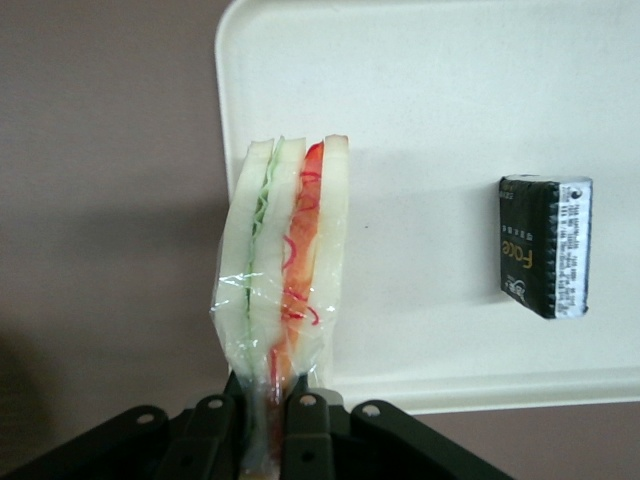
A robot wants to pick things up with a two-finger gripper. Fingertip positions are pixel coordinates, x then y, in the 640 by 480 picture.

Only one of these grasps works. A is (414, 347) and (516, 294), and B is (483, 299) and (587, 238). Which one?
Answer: B

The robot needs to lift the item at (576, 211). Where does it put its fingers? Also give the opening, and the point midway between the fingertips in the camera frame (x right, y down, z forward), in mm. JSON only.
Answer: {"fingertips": [[469, 253], [598, 228]], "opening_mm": 76, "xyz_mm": [123, -2, 226]}

